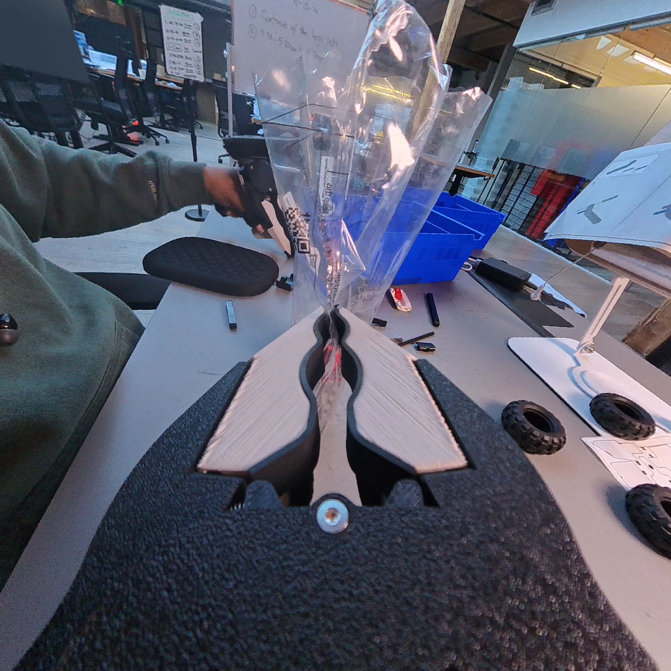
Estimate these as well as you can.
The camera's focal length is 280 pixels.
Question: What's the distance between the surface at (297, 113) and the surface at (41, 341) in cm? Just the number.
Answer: 23.7

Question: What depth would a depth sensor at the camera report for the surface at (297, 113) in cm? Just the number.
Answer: 11.9

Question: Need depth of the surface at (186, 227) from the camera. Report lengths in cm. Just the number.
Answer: 223.0

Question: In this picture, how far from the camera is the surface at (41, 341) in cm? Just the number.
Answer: 20.5

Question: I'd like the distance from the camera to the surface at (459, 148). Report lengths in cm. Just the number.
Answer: 13.2

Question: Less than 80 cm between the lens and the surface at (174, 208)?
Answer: yes

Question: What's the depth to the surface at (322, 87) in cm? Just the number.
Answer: 11.6

